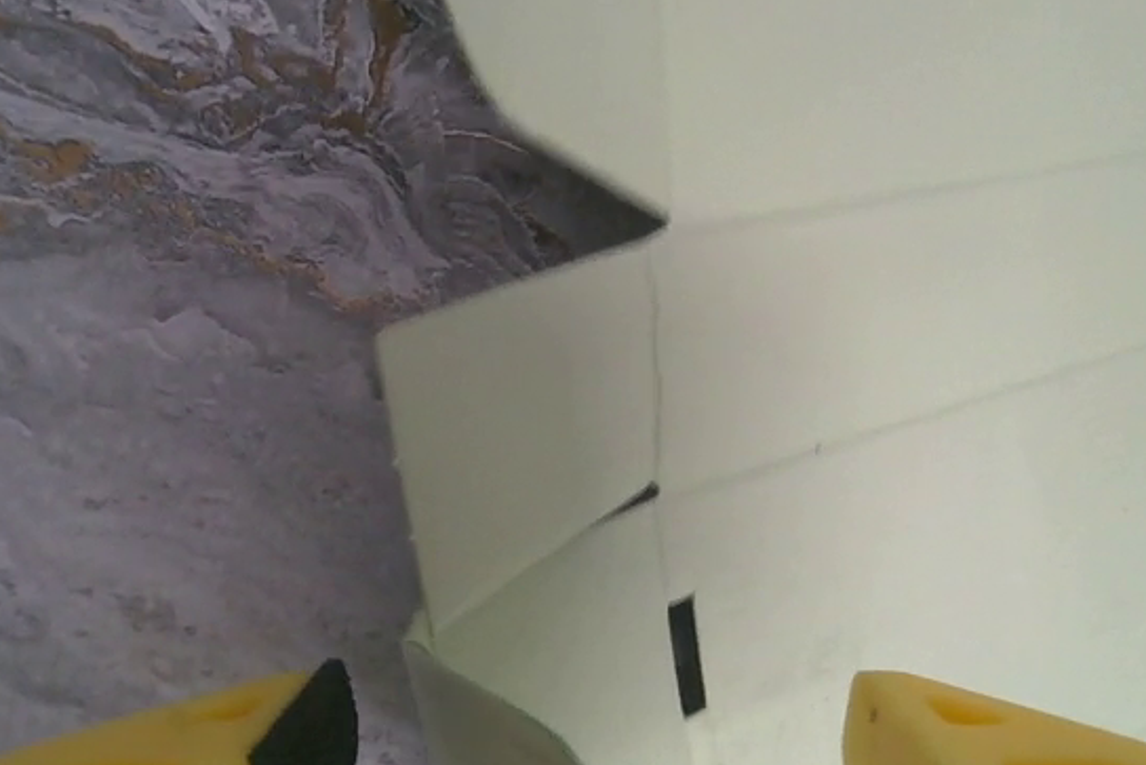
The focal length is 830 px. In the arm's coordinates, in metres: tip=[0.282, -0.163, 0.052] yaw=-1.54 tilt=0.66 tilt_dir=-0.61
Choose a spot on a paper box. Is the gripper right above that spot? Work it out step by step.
Paper box: at (892, 414)
Spot straight below the gripper: (507, 660)
Error right in the image ≈ 0.071 m
Error up in the image ≈ 0.037 m
Image right, in the arm's axes = (cos(yaw), sin(yaw)) = (cos(-1.54), sin(-1.54)) = (0.031, -1.000)
Image up, in the arm's axes = (-sin(yaw), cos(yaw)) = (1.000, 0.031)
Move = error right * image right + error up * image up = 0.071 * (0.031, -1.000) + 0.037 * (1.000, 0.031) = (0.039, -0.070) m
Goal = tip + move = (0.282, -0.163) + (0.039, -0.070) = (0.321, -0.233) m
Distance to move = sqrt(0.039^2 + (-0.070)^2) = 0.080 m
Lined up (within 0.02 m)? 0.080 >= 0.02, so no
